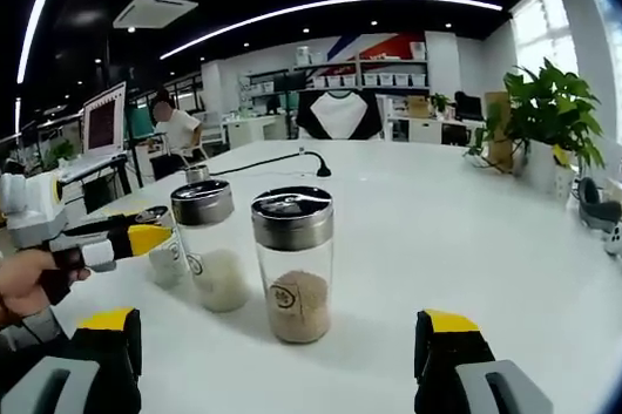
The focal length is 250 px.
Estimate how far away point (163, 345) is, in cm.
18.2
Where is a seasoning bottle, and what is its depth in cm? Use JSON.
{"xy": [292, 217], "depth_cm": 13.7}
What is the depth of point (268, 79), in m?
5.495
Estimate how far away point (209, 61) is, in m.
5.522
